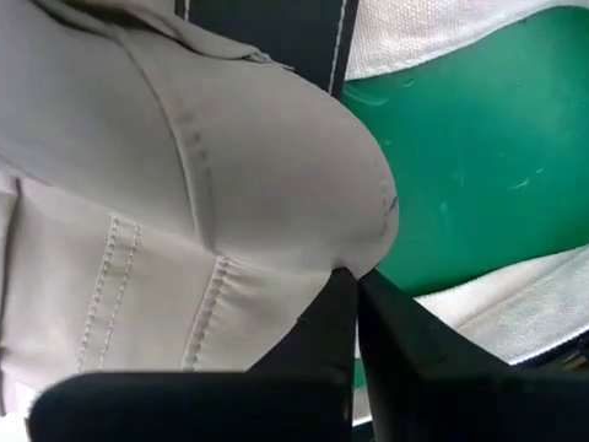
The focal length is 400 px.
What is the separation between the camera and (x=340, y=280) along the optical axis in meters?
0.091

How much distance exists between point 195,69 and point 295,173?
1.45 inches

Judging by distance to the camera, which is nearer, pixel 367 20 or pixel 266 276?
pixel 367 20

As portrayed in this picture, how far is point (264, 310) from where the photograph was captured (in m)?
0.133

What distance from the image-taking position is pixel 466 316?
0.141 metres

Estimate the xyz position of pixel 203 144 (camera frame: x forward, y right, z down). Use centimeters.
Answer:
(10.9, -2.4, -2.1)

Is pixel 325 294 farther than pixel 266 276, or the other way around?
pixel 266 276

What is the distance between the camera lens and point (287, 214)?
0.116 m

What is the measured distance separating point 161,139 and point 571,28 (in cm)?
11.1

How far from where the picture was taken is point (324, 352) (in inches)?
2.36

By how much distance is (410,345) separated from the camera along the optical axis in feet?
0.209

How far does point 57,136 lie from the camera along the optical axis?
0.111 meters

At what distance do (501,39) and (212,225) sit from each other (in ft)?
0.306

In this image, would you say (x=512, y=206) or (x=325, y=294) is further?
(x=512, y=206)

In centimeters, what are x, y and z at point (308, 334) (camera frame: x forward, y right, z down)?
(6.6, 0.2, 1.9)

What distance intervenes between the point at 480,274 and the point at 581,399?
0.109 metres

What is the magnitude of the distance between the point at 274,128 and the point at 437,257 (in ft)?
0.226

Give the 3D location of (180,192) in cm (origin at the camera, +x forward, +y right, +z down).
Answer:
(11.5, -3.2, -0.8)

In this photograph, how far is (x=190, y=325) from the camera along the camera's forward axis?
13.8 centimetres

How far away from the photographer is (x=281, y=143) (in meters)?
0.108
